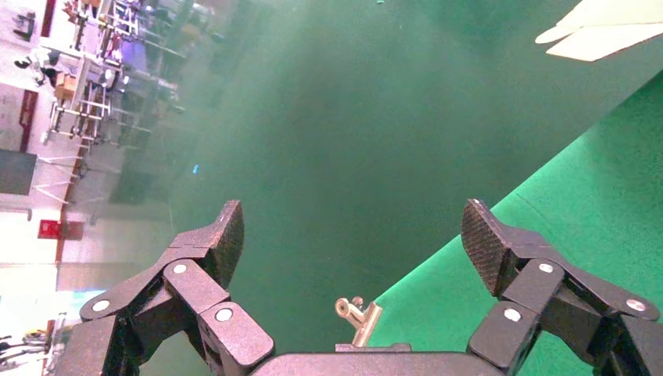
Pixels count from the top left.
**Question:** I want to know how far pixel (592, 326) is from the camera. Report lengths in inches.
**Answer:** 3.7 inches.

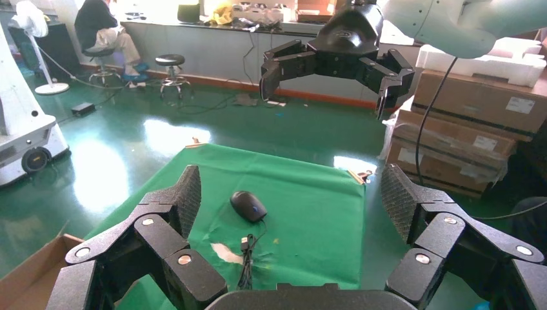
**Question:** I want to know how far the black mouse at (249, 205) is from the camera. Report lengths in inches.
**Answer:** 26.1 inches.

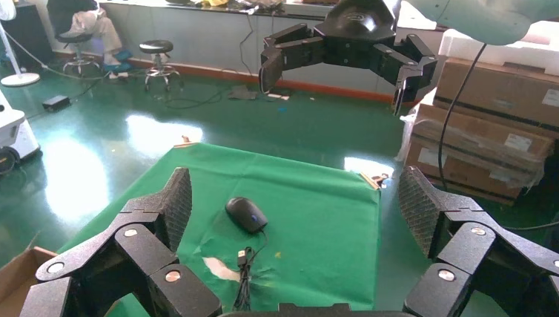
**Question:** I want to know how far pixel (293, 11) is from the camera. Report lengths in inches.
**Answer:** 101.2 inches.

